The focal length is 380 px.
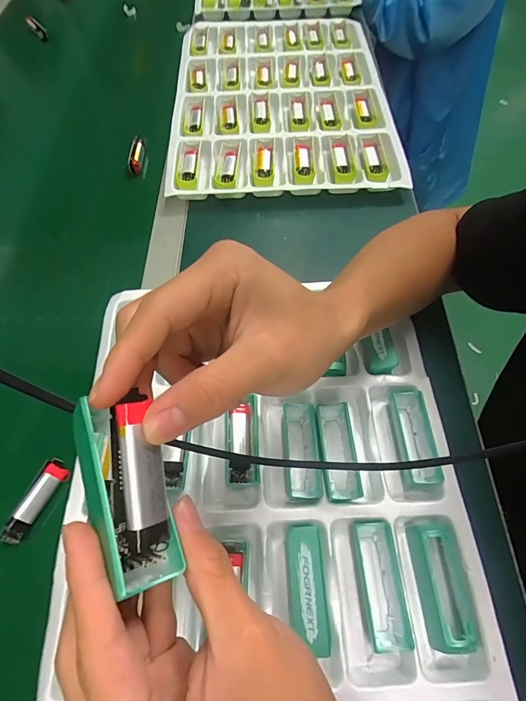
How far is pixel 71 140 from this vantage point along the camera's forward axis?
37.77 inches

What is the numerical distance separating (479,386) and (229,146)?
3.523ft

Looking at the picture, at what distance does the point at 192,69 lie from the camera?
0.590 metres

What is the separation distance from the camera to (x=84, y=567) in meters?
0.134

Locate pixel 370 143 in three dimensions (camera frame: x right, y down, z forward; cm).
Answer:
(14.6, -28.3, 51.5)

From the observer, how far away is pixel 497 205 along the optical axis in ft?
1.035

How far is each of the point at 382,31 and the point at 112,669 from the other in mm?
822

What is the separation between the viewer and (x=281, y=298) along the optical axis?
172 millimetres

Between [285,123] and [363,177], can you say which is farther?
[285,123]

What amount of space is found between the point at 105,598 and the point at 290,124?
0.576 m

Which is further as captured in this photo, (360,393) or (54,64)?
(54,64)

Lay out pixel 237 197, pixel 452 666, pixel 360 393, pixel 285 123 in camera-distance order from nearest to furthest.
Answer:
pixel 452 666
pixel 360 393
pixel 237 197
pixel 285 123

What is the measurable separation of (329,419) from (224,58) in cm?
60.8

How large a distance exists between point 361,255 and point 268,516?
219mm

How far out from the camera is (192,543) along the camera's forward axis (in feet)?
0.501

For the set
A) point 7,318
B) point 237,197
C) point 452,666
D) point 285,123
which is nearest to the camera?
point 452,666

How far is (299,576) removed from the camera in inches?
10.76

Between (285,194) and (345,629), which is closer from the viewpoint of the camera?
(345,629)

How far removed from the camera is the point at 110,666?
0.119m

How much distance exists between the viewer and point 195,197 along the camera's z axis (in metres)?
0.479

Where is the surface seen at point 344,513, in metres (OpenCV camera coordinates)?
(0.064, 0.129, 0.299)

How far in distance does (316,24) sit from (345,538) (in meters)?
0.771

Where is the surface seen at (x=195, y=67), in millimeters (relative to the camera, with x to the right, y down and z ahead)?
(-106, -444, 593)
